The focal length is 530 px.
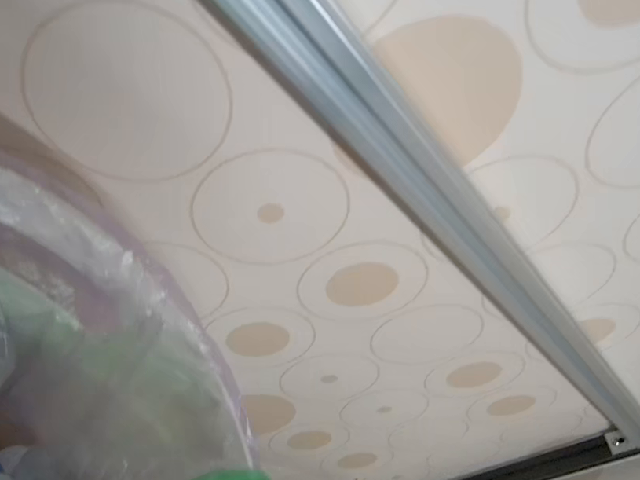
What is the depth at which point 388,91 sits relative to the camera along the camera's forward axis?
25.7cm

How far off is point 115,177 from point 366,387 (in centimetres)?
36.1

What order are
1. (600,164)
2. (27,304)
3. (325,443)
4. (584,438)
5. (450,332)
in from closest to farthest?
1. (27,304)
2. (600,164)
3. (450,332)
4. (325,443)
5. (584,438)

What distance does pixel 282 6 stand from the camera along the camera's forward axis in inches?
8.66

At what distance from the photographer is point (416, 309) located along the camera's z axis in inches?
18.25

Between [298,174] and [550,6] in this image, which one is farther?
[298,174]

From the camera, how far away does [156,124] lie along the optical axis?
0.28 meters

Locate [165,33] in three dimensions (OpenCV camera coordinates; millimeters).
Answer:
(-73, -89, 250)

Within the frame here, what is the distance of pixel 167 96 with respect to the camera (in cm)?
27.4

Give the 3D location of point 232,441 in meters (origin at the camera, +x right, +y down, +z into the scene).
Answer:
(-0.044, 0.093, 0.250)

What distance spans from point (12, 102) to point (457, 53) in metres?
0.23

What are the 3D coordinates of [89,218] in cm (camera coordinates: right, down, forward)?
(-10.7, -0.9, 23.6)

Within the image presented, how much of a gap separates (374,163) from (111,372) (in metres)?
0.17

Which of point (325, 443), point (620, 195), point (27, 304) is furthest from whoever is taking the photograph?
point (325, 443)

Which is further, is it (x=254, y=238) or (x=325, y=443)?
(x=325, y=443)

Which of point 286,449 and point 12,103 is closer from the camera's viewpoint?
point 12,103

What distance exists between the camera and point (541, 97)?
30.8 centimetres

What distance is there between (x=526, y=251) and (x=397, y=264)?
0.10 m

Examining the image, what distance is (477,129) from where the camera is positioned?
31.7cm

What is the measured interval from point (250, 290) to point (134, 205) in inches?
4.65

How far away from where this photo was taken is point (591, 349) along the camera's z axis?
476mm

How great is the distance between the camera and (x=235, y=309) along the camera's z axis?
16.78 inches

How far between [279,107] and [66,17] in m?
0.11
